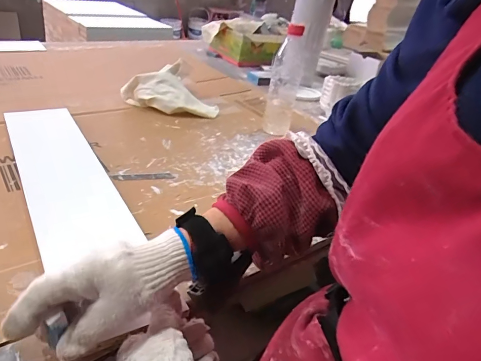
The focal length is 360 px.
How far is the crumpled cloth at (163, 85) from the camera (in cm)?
85.9
